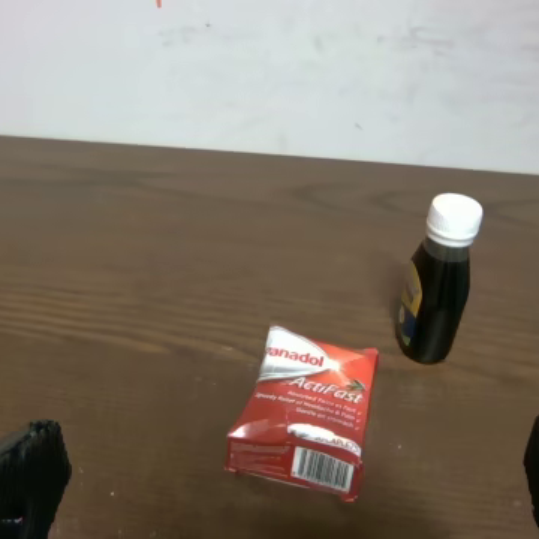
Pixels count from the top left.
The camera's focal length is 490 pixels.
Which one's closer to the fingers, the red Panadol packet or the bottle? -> closer: the red Panadol packet
